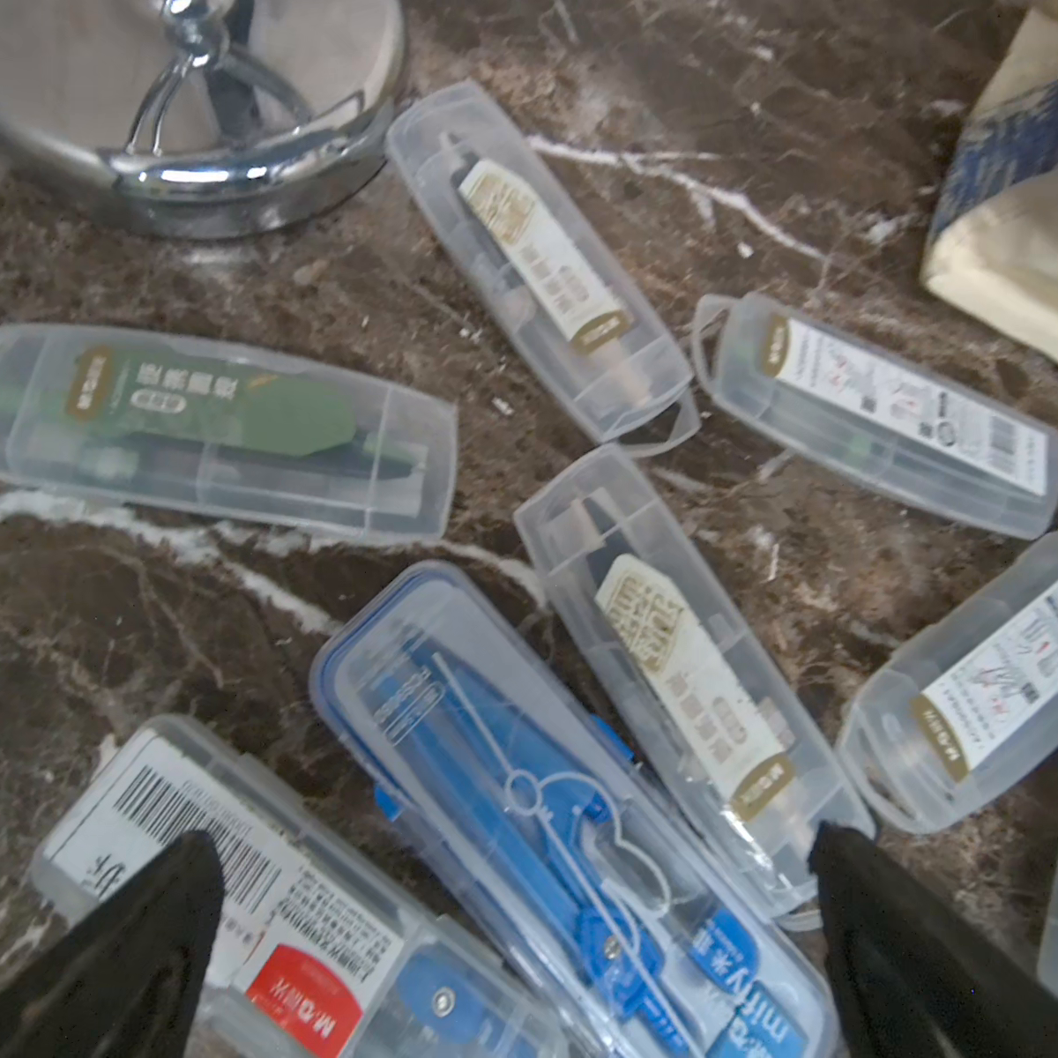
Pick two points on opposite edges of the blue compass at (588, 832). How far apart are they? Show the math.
Real size ≈ 5.3 cm
Edges: (483, 927), (647, 780)
Apparent size = sqrt((647 - 483)^2 + (927 - 780)^2) = 220 px
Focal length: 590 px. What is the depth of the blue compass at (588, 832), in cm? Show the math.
Depth = focal length * real size / apparent size = 590 * 5.3 / 220 = 14.2 cm
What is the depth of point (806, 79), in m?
0.267
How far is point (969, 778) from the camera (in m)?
0.171
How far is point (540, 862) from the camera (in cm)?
14.7
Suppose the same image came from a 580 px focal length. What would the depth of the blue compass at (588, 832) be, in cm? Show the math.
Depth = focal length * real size / apparent size = 580 * 5.3 / 220 = 14.0 cm
